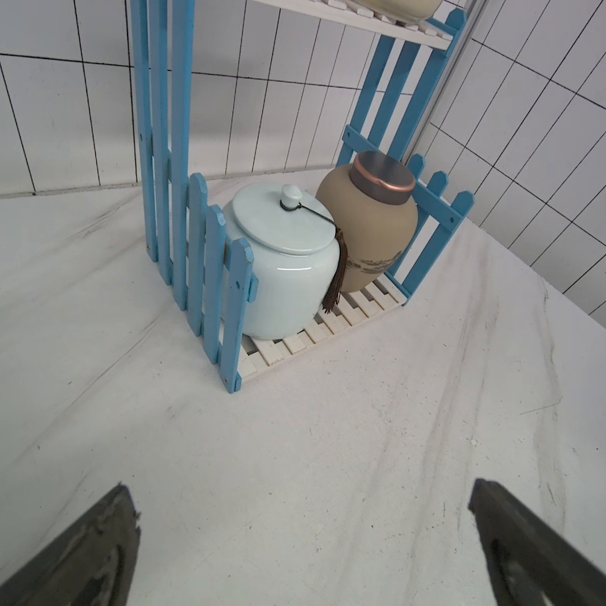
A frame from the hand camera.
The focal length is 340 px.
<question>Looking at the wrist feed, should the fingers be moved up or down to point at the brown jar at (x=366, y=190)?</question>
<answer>up</answer>
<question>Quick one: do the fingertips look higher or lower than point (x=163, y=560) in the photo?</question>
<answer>higher</answer>
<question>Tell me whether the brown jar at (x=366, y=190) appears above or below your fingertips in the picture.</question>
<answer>above</answer>
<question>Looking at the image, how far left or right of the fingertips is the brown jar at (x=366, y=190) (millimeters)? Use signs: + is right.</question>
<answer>+73</answer>
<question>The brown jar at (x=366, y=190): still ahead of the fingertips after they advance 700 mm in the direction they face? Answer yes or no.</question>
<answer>no</answer>
